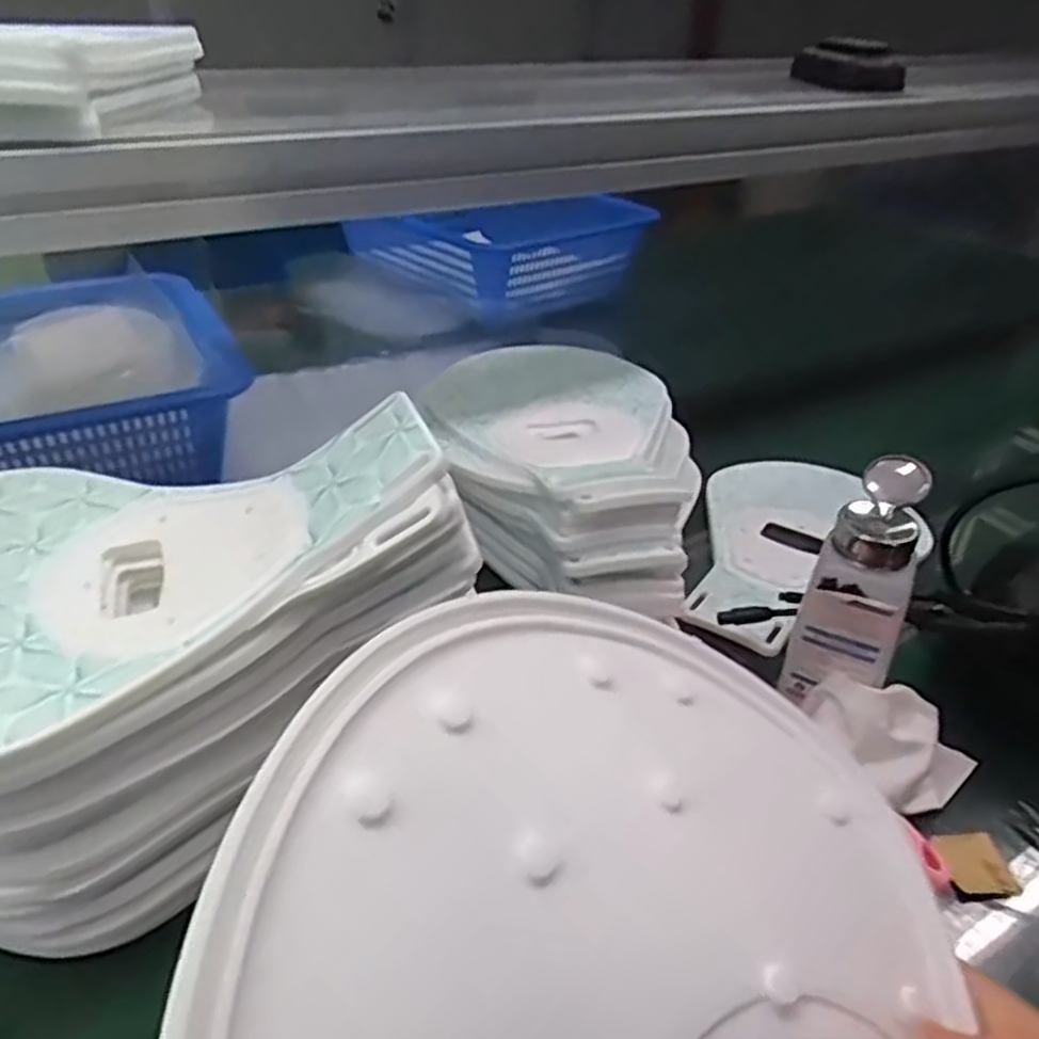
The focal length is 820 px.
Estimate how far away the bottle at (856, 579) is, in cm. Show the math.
Endpoints: (877, 458), (800, 702)
Physical span ~ 14.1 cm
Span in the image = sqrt((877 - 800)**2 + (702 - 458)**2) = 256 px
Depth = focal length * physical span / span in the image = 820 * 14.1 / 256 = 45.2 cm
